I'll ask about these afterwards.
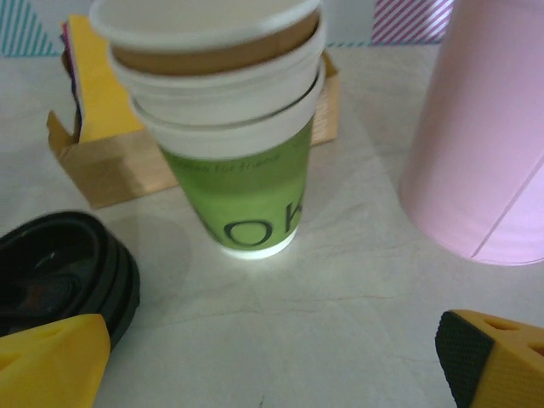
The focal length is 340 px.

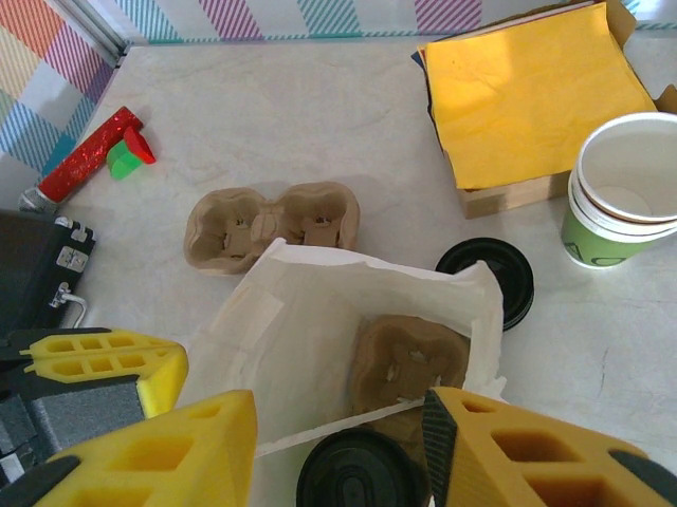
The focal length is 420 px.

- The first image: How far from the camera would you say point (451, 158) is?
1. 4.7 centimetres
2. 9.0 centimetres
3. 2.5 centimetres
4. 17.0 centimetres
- 4. 17.0 centimetres
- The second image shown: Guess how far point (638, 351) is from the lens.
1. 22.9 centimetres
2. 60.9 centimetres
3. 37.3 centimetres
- 3. 37.3 centimetres
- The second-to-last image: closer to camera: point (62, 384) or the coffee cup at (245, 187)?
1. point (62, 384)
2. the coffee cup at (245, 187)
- 1. point (62, 384)
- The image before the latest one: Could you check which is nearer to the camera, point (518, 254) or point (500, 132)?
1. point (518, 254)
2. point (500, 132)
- 2. point (500, 132)
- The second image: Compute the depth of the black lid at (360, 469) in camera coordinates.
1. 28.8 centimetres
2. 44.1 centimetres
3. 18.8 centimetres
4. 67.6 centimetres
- 1. 28.8 centimetres
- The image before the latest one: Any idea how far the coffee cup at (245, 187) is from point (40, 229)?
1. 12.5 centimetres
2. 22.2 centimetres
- 1. 12.5 centimetres
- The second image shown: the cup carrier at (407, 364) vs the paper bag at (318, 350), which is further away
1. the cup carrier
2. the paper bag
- 1. the cup carrier
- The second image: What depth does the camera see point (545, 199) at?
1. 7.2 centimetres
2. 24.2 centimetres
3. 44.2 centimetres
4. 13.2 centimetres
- 3. 44.2 centimetres
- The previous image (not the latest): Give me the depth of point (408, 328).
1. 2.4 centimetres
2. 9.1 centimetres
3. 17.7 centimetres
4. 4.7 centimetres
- 3. 17.7 centimetres
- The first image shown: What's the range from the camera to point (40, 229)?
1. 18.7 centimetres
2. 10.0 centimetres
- 1. 18.7 centimetres
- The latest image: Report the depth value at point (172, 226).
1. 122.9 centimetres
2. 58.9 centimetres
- 2. 58.9 centimetres
